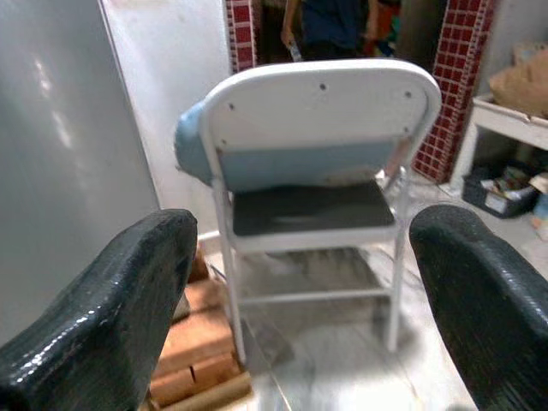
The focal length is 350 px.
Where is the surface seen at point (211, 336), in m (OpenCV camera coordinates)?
(-0.139, 0.298, 0.767)

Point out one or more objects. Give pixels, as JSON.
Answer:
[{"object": "light blue cushion", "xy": [299, 163]}, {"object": "person", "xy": [342, 22]}]

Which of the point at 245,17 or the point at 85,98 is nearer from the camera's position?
the point at 85,98

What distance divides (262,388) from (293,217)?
43.3 cm

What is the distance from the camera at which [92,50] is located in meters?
0.485

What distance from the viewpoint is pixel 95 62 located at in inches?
19.46

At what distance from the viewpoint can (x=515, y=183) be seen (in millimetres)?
1414

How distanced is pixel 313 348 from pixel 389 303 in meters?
0.276

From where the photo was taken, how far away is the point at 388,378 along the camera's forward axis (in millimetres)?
853

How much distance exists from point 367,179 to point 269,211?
254 millimetres

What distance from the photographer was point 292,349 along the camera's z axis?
3.037 ft

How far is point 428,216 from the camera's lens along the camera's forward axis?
0.095 m

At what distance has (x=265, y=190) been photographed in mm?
855

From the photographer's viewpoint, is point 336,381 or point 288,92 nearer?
point 288,92

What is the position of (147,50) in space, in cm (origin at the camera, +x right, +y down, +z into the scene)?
(-32.5, -39.0, 88.9)

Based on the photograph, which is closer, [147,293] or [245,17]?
[147,293]

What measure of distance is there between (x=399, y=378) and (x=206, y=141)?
0.729 meters

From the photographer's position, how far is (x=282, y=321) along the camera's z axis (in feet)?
3.282
